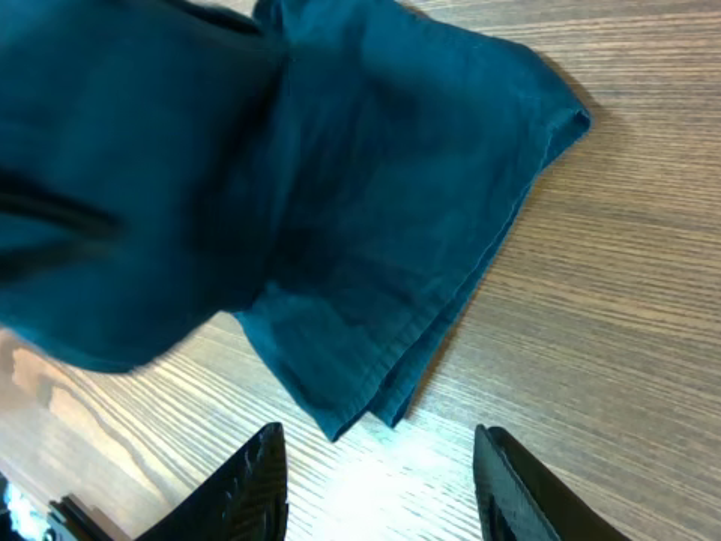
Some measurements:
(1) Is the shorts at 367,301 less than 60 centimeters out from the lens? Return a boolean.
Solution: True
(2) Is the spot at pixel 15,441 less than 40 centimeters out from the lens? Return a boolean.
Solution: False
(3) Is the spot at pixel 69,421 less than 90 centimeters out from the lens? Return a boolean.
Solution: True
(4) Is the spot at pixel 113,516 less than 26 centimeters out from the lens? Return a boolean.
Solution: False
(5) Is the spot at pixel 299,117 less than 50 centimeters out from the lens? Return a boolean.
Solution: True
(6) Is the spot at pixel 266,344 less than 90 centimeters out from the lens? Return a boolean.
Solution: True
